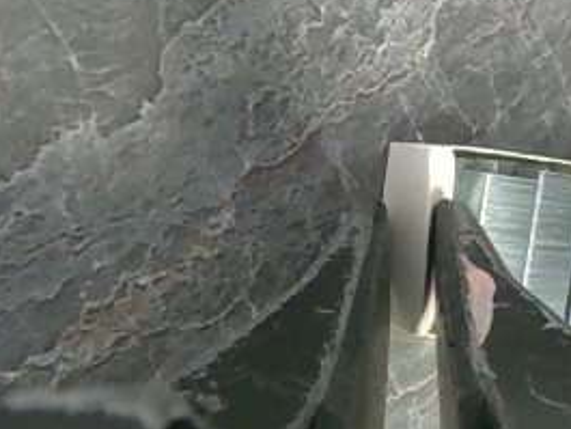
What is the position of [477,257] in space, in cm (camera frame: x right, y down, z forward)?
(2.4, 0.5, 11.6)

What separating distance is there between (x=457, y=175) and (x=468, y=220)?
18mm

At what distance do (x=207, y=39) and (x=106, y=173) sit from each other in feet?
0.076

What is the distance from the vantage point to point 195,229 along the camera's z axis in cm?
13.5

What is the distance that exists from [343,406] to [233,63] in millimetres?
70

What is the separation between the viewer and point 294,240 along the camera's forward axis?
14.5 cm

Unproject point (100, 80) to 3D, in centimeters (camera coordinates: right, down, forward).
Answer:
(-2.3, -1.7, 12.3)

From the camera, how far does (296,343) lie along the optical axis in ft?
0.305

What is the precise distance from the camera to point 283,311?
0.336 ft

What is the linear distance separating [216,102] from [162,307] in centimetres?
2.9

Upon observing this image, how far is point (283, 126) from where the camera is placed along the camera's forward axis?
14.1cm

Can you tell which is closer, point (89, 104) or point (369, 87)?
point (89, 104)

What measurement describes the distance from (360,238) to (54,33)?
47 mm

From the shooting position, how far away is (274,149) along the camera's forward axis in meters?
0.141

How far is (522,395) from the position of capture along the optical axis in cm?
7.7

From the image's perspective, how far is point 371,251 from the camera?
0.394ft

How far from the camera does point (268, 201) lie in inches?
5.58

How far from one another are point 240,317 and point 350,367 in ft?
0.179

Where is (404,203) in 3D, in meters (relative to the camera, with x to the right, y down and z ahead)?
(0.019, -0.002, 0.152)

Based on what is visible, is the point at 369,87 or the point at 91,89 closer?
the point at 91,89
